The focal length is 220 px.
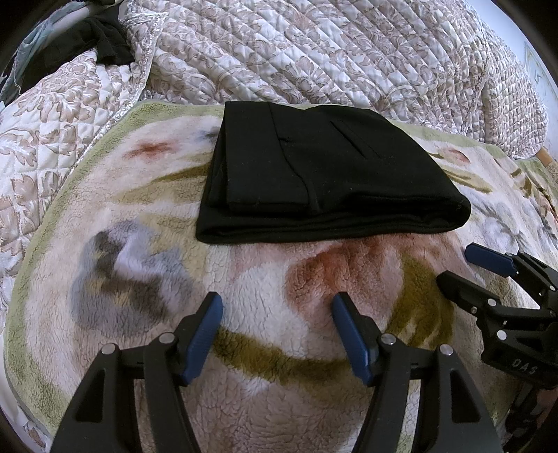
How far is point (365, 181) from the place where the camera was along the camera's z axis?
0.14 m

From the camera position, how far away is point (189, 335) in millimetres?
74

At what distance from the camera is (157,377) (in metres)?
0.05

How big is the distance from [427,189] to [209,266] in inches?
6.47

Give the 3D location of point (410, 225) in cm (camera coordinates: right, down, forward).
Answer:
(10.2, -1.0, 13.9)

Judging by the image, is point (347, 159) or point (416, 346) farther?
point (347, 159)

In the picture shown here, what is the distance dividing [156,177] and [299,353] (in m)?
0.18

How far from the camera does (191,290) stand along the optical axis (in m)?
0.12

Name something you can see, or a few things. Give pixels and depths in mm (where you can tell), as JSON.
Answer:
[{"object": "black pants", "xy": [314, 174], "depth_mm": 143}, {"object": "fleece floral blanket", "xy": [140, 278], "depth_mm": 112}, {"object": "quilted floral bedspread", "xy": [348, 52]}]

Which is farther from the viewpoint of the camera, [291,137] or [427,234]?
[291,137]

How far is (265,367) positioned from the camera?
9.2 centimetres

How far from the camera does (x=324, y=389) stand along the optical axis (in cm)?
8.4

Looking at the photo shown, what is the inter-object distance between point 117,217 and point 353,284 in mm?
181

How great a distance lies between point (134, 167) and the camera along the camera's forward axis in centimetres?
17.8

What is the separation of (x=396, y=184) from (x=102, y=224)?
0.749ft

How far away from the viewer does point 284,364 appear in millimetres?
94

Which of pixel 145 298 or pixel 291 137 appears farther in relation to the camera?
pixel 291 137

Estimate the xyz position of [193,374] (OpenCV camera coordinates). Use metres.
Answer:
(-0.030, 0.049, 0.063)
